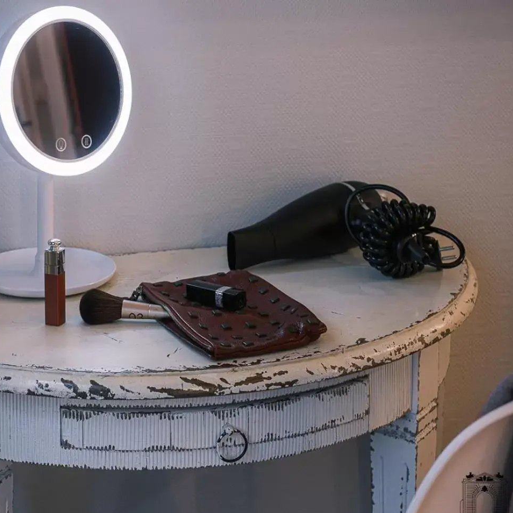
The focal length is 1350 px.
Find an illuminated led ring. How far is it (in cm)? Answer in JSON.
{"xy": [9, 97], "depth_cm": 143.9}
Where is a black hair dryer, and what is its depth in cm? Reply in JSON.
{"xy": [348, 229], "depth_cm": 159.9}
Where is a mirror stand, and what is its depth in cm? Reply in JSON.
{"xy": [32, 260], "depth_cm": 157.8}
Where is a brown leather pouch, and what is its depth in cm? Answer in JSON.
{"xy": [239, 325], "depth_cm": 135.5}
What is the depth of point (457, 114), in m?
1.76
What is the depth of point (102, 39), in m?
1.49
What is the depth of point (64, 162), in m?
1.48
